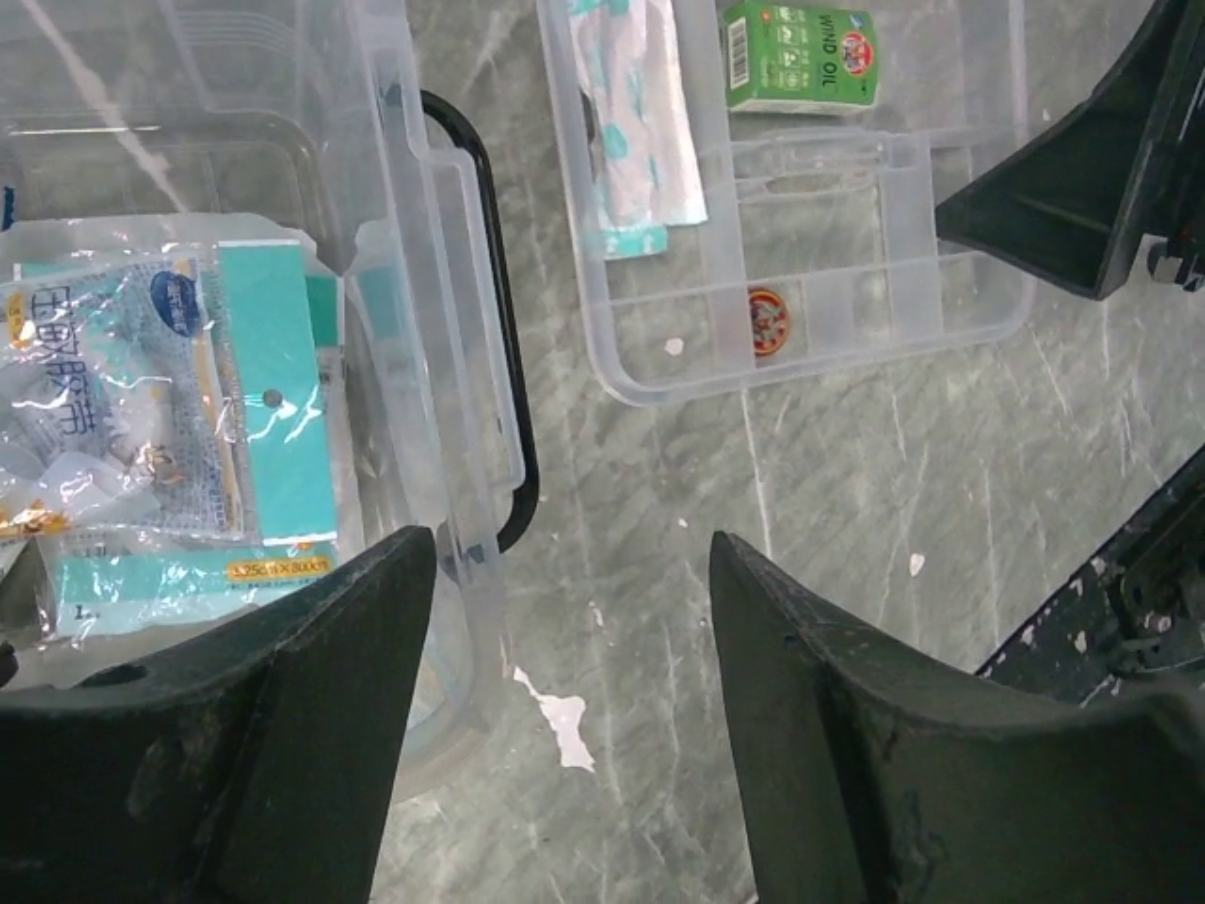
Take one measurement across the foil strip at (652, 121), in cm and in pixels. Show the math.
Actual size ~ 3.7 cm
Edges: (589, 131), (688, 116)
Size in pixels = sqrt((688 - 589)**2 + (131 - 116)**2) = 100 px
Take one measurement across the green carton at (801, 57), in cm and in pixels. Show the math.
Actual size ~ 5.8 cm
Edges: (723, 57), (878, 57)
Size in pixels = 878 - 723 = 155 px
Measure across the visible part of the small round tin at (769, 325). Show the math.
Actual size ~ 2.6 cm
Edges: (766, 289), (773, 354)
Size in pixels = sqrt((773 - 766)**2 + (354 - 289)**2) = 65 px
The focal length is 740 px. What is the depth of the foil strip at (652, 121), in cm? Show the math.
Depth = focal length * actual size / size in pixels = 740 * 3.7 / 100 = 27.4 cm
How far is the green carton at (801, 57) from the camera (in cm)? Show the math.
Depth = focal length * actual size / size in pixels = 740 * 5.8 / 155 = 27.7 cm
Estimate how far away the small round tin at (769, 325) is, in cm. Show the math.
Depth = focal length * actual size / size in pixels = 740 * 2.6 / 65 = 29.6 cm
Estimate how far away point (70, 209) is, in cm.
20.5
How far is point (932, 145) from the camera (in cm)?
31.6
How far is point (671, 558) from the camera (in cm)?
28.9
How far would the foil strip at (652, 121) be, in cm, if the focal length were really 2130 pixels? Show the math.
Depth = focal length * actual size / size in pixels = 2130 * 3.7 / 100 = 78.8 cm
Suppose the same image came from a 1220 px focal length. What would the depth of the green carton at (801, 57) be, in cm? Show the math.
Depth = focal length * actual size / size in pixels = 1220 * 5.8 / 155 = 45.7 cm
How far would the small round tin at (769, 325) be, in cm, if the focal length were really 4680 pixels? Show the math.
Depth = focal length * actual size / size in pixels = 4680 * 2.6 / 65 = 187.2 cm
